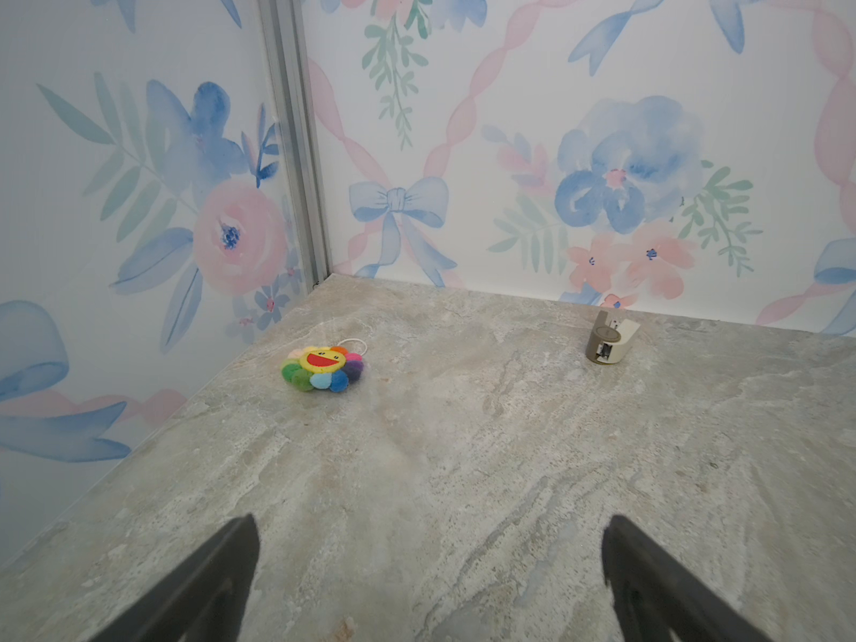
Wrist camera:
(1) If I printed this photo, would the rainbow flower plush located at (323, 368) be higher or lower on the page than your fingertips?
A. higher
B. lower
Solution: A.
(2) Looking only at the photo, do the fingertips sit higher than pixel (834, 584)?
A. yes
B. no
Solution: A.
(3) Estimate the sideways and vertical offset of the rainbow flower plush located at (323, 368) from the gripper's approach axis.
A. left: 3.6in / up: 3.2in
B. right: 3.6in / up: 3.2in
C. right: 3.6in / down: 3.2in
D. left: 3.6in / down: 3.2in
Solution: D.
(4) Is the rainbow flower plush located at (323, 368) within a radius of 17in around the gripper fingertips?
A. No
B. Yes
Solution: B.
